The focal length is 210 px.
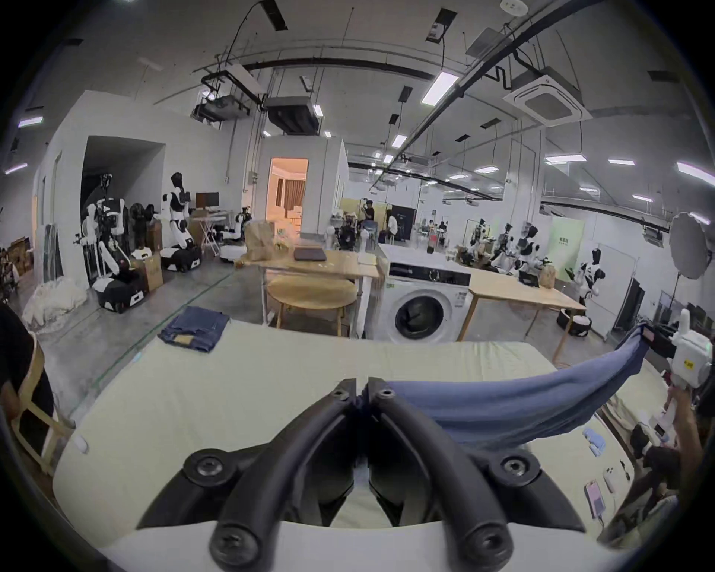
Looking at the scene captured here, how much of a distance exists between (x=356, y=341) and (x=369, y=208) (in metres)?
6.199

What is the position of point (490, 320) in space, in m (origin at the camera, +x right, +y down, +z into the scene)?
(1.916, 0.488, 2.654)

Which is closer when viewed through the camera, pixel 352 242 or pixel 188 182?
pixel 352 242

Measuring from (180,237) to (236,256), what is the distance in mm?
1024

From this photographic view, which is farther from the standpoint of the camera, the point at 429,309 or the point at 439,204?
the point at 439,204

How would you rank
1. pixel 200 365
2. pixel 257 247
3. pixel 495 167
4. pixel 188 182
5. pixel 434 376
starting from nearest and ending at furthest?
pixel 200 365
pixel 434 376
pixel 257 247
pixel 188 182
pixel 495 167

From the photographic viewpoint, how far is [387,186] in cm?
718.4

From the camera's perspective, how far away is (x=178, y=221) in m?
2.384

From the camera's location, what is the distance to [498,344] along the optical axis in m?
0.976

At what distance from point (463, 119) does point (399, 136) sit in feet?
8.981

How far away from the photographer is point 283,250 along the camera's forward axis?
4.995ft

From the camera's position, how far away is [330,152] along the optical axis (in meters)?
5.067

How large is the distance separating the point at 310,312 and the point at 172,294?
177.8cm

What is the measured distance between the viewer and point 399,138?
536.6 centimetres

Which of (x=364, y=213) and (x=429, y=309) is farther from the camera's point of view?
(x=364, y=213)

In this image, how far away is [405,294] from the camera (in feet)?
4.259

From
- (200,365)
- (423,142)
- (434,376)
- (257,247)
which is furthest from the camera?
(423,142)

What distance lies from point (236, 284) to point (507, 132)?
860.7 centimetres

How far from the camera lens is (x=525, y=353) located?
896 millimetres

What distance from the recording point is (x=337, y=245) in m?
2.618

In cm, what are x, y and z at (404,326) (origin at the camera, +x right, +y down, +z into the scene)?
(32.9, 28.0, 143.7)

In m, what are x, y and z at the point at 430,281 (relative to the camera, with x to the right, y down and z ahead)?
(0.450, -0.033, 1.267)

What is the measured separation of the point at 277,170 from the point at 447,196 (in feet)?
19.476
